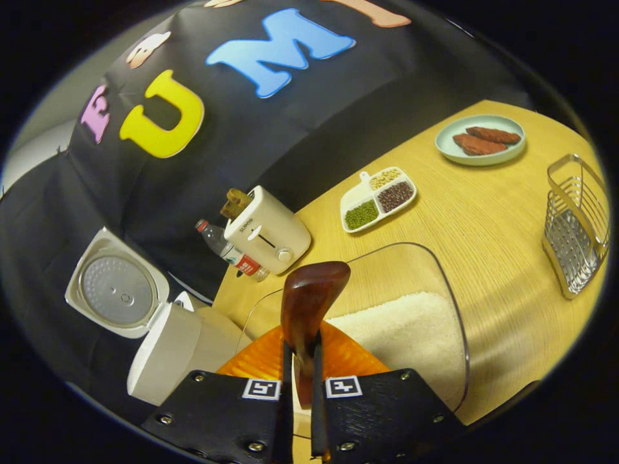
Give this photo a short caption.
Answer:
Gripper holding a wooden utensil over a kitchen table
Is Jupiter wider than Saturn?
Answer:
Yes, Jupiter is wider than Saturn.
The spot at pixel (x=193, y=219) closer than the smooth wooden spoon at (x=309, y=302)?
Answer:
no
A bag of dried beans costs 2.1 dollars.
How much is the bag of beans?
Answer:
The bag of beans costs 2.1 dollars.
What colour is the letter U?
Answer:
Yellow
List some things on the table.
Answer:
Toaster, bottle, divided dish, plate of meat, grater, clear container
